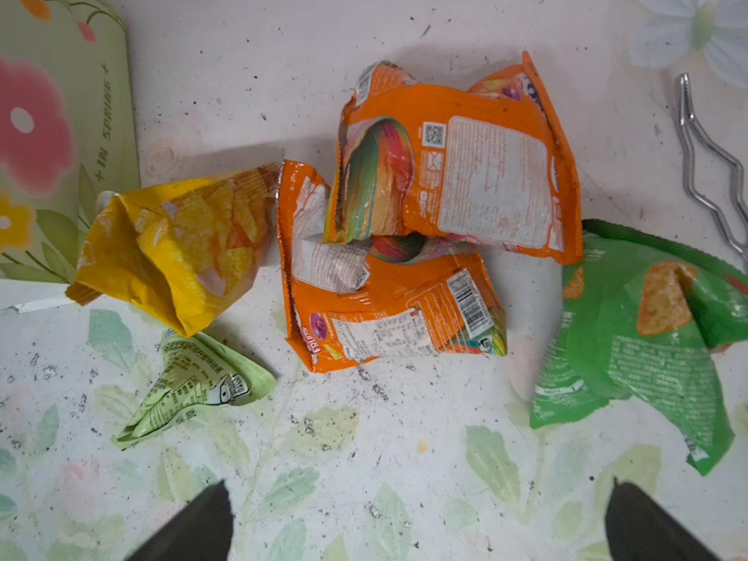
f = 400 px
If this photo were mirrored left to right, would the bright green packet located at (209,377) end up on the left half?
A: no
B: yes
A
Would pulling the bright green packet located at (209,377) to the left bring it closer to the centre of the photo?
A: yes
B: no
B
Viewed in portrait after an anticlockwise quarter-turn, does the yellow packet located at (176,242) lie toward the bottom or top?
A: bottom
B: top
A
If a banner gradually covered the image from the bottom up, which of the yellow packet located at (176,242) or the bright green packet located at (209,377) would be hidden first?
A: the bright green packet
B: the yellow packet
A
